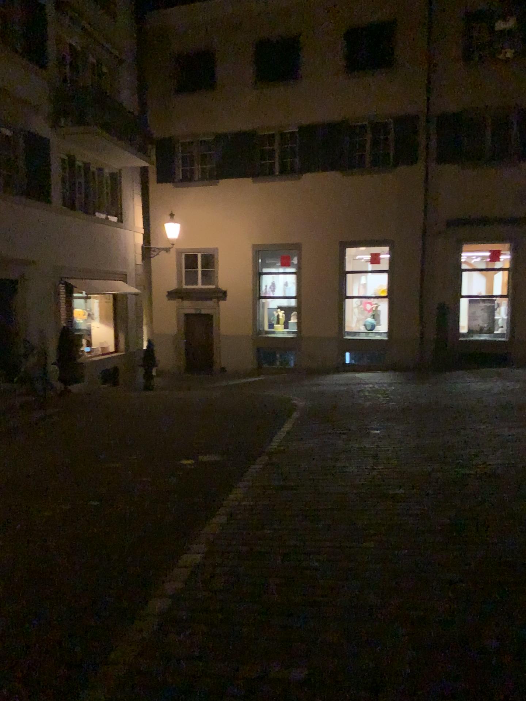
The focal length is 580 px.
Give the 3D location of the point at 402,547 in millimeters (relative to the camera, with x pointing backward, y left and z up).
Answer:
(-3883, -939, -1367)

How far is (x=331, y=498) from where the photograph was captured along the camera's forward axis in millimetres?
4977

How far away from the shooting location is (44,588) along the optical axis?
11.2ft

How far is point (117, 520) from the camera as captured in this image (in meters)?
4.54

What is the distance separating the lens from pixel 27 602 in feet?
10.6

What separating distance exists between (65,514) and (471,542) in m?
3.03

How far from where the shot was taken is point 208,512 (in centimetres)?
477

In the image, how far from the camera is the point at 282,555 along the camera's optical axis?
3844 mm

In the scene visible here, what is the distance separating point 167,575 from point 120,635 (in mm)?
740

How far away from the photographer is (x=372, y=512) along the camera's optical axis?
460 centimetres

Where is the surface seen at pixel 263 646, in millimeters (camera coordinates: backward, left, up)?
(-2777, -5, -1448)

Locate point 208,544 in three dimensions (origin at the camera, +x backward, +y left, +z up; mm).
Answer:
(-4082, 376, -1418)

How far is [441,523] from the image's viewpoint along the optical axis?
4262 mm

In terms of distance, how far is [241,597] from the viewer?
330cm
